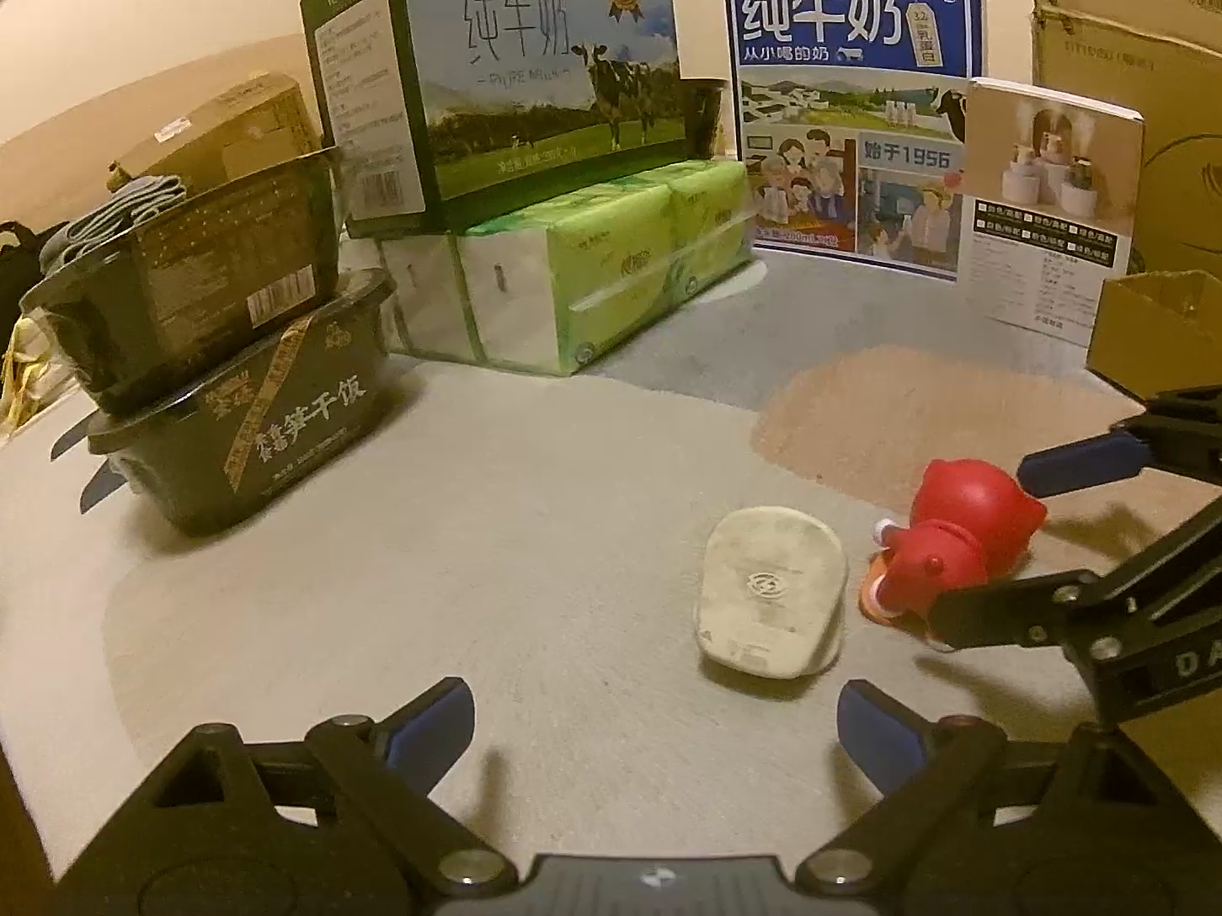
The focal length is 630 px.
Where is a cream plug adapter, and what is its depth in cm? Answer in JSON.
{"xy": [771, 603], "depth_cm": 17.7}
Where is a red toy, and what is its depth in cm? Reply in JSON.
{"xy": [961, 540], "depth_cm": 18.5}
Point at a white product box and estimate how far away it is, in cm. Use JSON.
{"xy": [1053, 211], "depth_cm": 32.4}
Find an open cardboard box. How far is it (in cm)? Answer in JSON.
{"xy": [1180, 329], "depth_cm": 25.4}
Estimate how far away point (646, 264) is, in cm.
37.7
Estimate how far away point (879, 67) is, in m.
0.38
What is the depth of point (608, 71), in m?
0.36
